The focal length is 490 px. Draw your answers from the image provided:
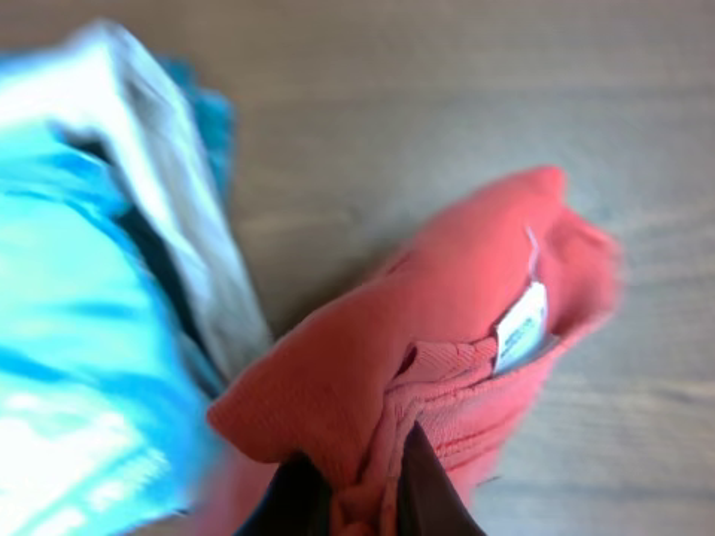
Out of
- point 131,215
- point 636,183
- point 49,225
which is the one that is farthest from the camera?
point 636,183

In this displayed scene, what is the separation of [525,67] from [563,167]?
80 mm

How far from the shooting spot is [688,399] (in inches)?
13.03

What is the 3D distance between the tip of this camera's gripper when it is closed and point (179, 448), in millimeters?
209

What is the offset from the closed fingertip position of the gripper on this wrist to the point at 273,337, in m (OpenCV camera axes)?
(-0.062, 0.017, 0.262)

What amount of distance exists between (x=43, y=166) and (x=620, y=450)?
0.410 meters

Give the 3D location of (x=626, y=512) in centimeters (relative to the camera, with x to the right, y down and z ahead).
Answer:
(18.7, 17.0, 33.0)

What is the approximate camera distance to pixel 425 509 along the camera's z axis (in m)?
0.059

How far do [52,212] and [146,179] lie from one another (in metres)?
0.052

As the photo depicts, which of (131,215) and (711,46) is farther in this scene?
(711,46)

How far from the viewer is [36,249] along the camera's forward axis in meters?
0.260

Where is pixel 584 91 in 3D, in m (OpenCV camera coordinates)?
(0.166, -0.129, 0.350)

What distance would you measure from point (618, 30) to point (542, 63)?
6.0 centimetres

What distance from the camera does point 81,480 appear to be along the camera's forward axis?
260 millimetres

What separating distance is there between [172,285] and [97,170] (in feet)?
0.255

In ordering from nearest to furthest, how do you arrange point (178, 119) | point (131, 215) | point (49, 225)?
point (49, 225) < point (131, 215) < point (178, 119)

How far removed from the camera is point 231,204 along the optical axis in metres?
0.366

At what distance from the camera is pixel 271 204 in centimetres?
36.4

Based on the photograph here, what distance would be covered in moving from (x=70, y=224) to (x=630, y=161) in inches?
14.41

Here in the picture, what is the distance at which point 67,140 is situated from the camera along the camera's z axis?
284 millimetres

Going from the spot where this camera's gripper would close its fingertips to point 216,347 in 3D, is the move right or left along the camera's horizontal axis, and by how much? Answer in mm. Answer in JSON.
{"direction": "left", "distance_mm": 87}

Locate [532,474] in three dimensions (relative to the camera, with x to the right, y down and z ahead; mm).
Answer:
(123, 145, 337)

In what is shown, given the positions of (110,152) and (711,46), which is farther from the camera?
(711,46)

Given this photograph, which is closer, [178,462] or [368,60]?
[178,462]

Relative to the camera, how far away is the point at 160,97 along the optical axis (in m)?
0.306

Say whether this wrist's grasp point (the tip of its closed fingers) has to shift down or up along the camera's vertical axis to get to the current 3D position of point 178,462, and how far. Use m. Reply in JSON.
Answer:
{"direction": "down", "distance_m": 0.074}

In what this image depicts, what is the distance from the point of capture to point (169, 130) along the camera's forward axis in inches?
12.27
